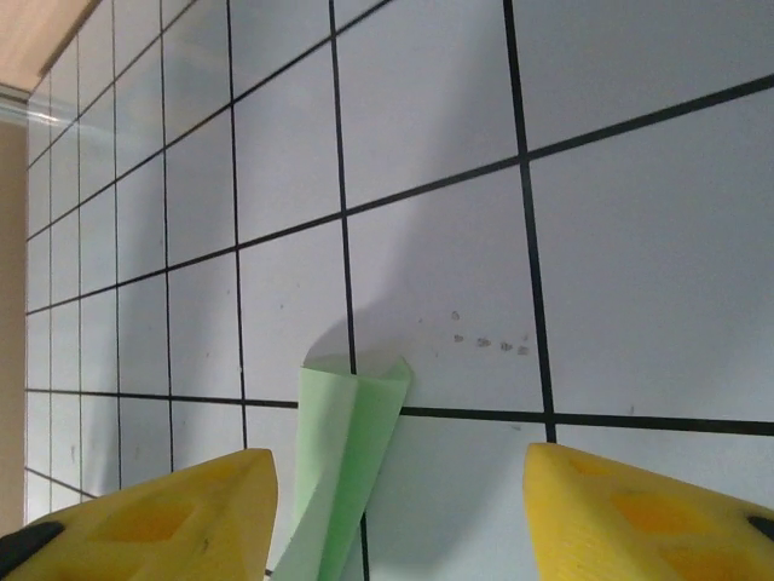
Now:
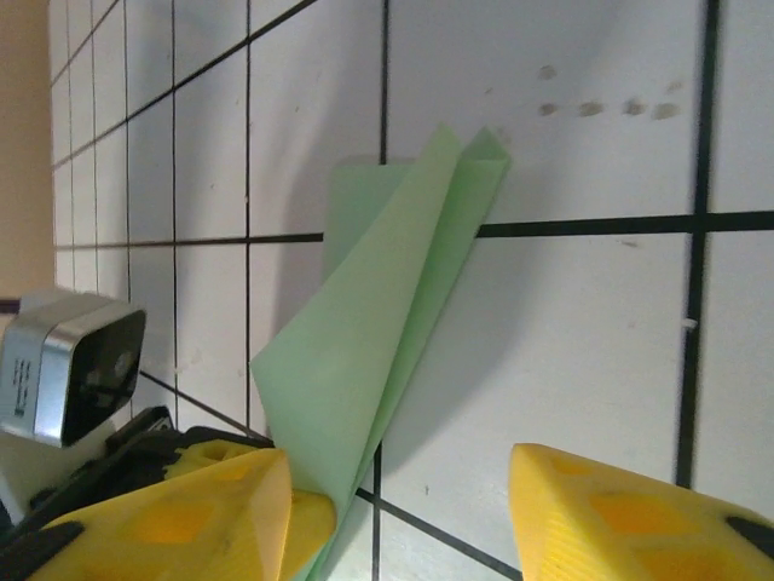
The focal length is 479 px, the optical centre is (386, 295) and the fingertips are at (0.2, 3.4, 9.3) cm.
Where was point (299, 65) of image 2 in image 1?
[282, 275]
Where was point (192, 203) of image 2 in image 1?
[188, 366]
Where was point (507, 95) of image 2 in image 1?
[432, 325]
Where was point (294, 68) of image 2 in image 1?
[278, 276]
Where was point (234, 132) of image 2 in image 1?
[226, 314]
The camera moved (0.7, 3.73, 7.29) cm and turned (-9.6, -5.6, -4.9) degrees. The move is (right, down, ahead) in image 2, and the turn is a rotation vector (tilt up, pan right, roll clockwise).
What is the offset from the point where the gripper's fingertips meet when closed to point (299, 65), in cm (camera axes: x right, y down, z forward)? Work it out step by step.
Match in image 1: (282, 275)
Lens distortion: small
Without the rotation = (282, 275) rotated by (9.6, 5.6, 4.9) degrees = (334, 187)
Shift in y = 187 - 65 = 122 px
Pixels from centre = 187 - 295 = -108 px
Depth = (focal length * move down - pixels from centre * move ahead) / shift = (479 * 3.73 - (-108) * 7.29) / 122 = (1786.67 - (-787.32)) / 122 = 2573.99 / 122 = 21.1 cm
Right of the camera = (x - centre x) * depth / focal length = (299 - 386) * 21.1 / 479 = -3.8 cm
Down from the camera = (y - centre y) * depth / focal length = (65 - 295) * 21.1 / 479 = -10.1 cm
From the fingertips = (right, down, depth) - fingertips = (-3.8, -10.1, 21.1) - (0.2, 3.4, 9.3) = (-4.0, -13.5, 11.8) cm
Is that point where the fingertips would close? no
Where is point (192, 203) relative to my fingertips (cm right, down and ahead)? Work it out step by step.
Match in image 1: (188, 366)
Lens distortion: small
Without the rotation = (188, 366) rotated by (9.6, 5.6, 4.9) degrees = (240, 270)
Shift in y = 270 - 203 = 67 px
Pixels from centre = 270 - 295 = -25 px
Depth = (focal length * move down - pixels from centre * move ahead) / shift = (479 * 3.73 - (-25) * 7.29) / 67 = (1786.67 - (-182.25)) / 67 = 1968.92 / 67 = 29.4 cm
Right of the camera = (x - centre x) * depth / focal length = (192 - 386) * 29.4 / 479 = -11.9 cm
Down from the camera = (y - centre y) * depth / focal length = (203 - 295) * 29.4 / 479 = -5.6 cm
From the fingertips = (right, down, depth) - fingertips = (-11.9, -5.6, 29.4) - (0.2, 3.4, 9.3) = (-12.1, -9.0, 20.1) cm
Is that point where the fingertips would close? no
